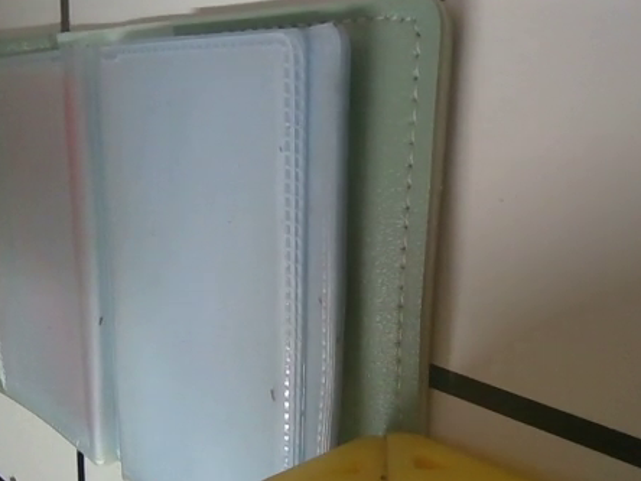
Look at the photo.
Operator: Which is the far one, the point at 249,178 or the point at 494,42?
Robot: The point at 249,178.
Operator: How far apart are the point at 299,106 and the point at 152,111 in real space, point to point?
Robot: 1.5 in.
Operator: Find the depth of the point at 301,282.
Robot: 3.6 in.
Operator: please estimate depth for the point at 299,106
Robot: 3.3 in.
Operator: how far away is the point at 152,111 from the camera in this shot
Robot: 4.4 in.
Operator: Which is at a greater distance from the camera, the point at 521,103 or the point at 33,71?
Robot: The point at 33,71.
